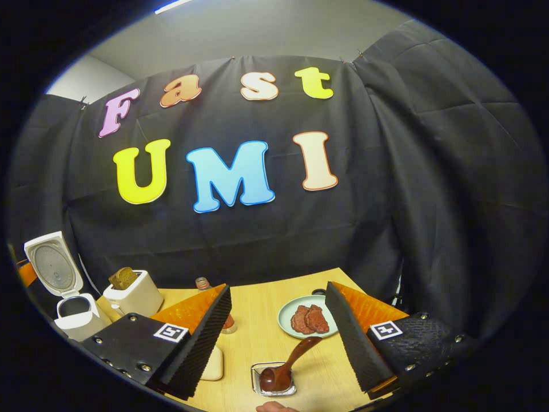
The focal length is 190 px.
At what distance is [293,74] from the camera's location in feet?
2.567

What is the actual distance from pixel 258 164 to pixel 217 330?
72.7cm

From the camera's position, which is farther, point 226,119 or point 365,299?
point 226,119

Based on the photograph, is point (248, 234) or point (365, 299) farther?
point (248, 234)

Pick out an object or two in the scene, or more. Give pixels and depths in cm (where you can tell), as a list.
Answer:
- wooden spoon (289, 361)
- small metal chopstick holder (255, 382)
- pale green plate (287, 309): 48.1 cm
- bottle cap (202, 282): 38.1 cm

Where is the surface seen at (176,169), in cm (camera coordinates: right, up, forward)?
(-42.4, 17.9, 70.4)

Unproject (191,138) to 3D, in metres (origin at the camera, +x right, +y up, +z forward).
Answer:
(-0.371, 0.343, 0.711)

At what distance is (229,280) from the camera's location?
750 mm

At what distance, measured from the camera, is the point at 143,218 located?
0.678m

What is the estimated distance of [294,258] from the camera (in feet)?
2.562

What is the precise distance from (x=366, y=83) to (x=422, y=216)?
921 millimetres

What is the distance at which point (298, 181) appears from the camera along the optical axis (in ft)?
2.559

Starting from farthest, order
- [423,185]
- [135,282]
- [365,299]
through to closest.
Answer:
[423,185] > [135,282] > [365,299]

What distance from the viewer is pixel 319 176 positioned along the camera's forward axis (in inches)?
30.92

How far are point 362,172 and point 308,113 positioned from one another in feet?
1.379

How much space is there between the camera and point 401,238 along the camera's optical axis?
0.701 m

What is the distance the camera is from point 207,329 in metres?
0.078

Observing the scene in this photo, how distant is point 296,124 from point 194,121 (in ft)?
1.567
